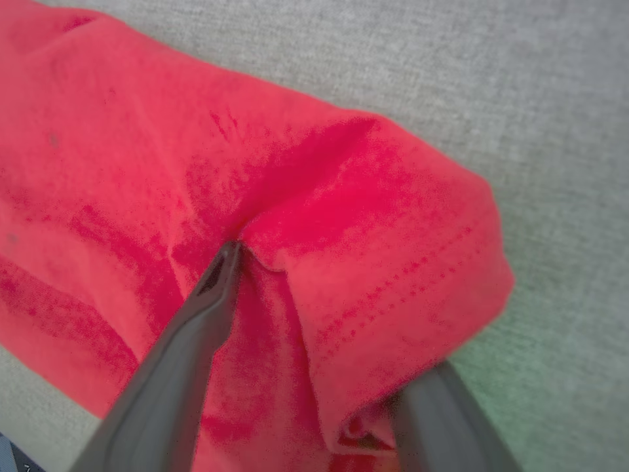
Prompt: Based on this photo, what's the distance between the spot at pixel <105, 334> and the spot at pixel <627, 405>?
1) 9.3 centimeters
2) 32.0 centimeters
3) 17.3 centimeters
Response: 3

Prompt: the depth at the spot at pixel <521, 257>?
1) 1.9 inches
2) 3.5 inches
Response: 2

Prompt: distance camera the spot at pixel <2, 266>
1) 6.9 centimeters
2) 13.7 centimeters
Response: 2

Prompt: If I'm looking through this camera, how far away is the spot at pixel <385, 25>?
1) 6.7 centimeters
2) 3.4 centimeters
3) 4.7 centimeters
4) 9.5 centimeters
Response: 4

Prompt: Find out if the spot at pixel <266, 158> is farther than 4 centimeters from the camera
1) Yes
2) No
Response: 1

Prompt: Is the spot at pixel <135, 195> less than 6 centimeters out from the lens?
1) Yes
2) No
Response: 2

